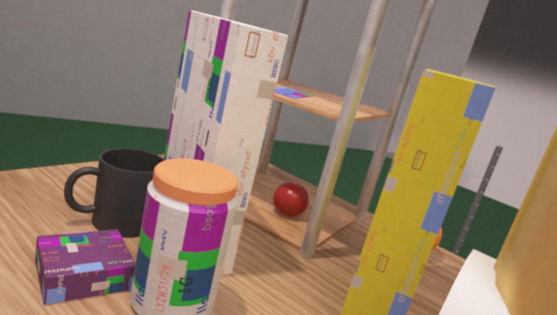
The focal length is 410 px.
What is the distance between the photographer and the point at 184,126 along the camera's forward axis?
1.749 feet

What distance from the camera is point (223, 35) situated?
0.432 metres

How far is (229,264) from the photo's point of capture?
49.4 cm

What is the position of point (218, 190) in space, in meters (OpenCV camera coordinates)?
(-0.052, 0.029, 0.362)

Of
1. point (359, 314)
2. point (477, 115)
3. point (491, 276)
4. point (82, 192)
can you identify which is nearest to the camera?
point (491, 276)

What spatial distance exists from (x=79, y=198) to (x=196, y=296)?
29.7cm

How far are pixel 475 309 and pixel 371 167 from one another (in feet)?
1.656

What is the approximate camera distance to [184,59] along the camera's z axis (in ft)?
1.819

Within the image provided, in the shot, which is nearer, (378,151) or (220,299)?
(220,299)

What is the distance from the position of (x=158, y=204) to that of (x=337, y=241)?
1.206 ft

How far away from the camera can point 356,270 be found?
14.95 inches

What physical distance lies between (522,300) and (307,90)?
545 millimetres

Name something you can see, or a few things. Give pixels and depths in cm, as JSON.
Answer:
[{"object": "jar", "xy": [183, 239], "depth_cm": 36.0}, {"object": "card", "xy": [291, 93], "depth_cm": 63.1}, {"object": "box", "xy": [417, 194], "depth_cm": 34.7}]

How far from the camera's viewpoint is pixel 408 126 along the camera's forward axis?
33.9 cm

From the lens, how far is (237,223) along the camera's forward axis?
477 millimetres

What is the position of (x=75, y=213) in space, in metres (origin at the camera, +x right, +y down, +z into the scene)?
(-0.270, 0.075, 0.546)

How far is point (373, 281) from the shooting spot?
14.79 inches

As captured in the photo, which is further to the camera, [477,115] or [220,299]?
[220,299]
